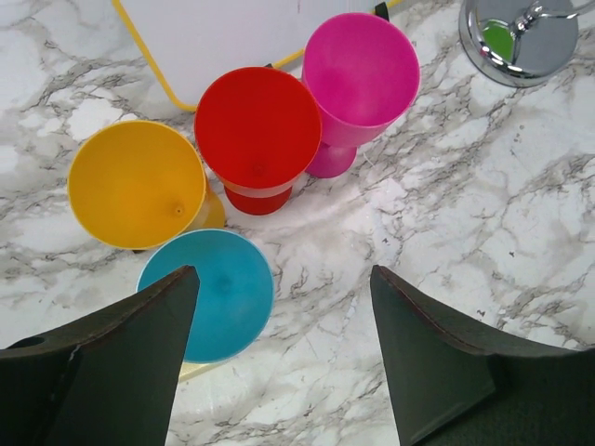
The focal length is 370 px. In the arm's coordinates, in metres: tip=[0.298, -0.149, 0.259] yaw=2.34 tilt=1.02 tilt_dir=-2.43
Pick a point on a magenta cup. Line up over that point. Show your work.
Magenta cup: pixel (360, 74)
Going straight down, the gripper lands at: (270, 278)
Gap right in the image ≈ 0.071 m
Gap up in the image ≈ 0.172 m
Image right, in the arm's axes = (cos(yaw), sin(yaw)) = (cos(2.34), sin(2.34)) = (-0.696, 0.718)
Image up, in the arm's axes = (-sin(yaw), cos(yaw)) = (-0.718, -0.696)
Move = gap right × image right + gap up × image up = 0.071 × (-0.696, 0.718) + 0.172 × (-0.718, -0.696) = (-0.173, -0.069) m
New position = tip + move = (0.298, -0.149) + (-0.173, -0.069) = (0.125, -0.218) m
Distance to move = √((-0.173)² + (-0.069)²) = 0.186 m
Lined up before the move (within 0.02 m)? 0.186 ≥ 0.02, so no
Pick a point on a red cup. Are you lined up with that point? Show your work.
Red cup: pixel (257, 120)
Going straight down, the gripper lands at: (270, 278)
Gap right in the image ≈ -0.015 m
Gap up in the image ≈ 0.123 m
Image right, in the arm's axes = (cos(yaw), sin(yaw)) = (cos(2.34), sin(2.34)) = (-0.696, 0.718)
Image up, in the arm's axes = (-sin(yaw), cos(yaw)) = (-0.718, -0.696)
Move = gap right × image right + gap up × image up = -0.015 × (-0.696, 0.718) + 0.123 × (-0.718, -0.696) = (-0.078, -0.096) m
New position = tip + move = (0.298, -0.149) + (-0.078, -0.096) = (0.220, -0.245) m
Distance to move = √((-0.078)² + (-0.096)²) = 0.124 m
Lined up (within 0.02 m)? 0.124 ≥ 0.02, so no
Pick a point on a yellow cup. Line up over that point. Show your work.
Yellow cup: pixel (139, 190)
Going straight down, the gripper lands at: (270, 278)
Gap right in the image ≈ -0.107 m
Gap up in the image ≈ 0.069 m
Image right, in the arm's axes = (cos(yaw), sin(yaw)) = (cos(2.34), sin(2.34)) = (-0.696, 0.718)
Image up, in the arm's axes = (-sin(yaw), cos(yaw)) = (-0.718, -0.696)
Move = gap right × image right + gap up × image up = -0.107 × (-0.696, 0.718) + 0.069 × (-0.718, -0.696) = (0.025, -0.125) m
New position = tip + move = (0.298, -0.149) + (0.025, -0.125) = (0.323, -0.274) m
Distance to move = √(0.025² + (-0.125)²) = 0.127 m
Lined up before the move (within 0.02 m)? 0.127 ≥ 0.02, so no
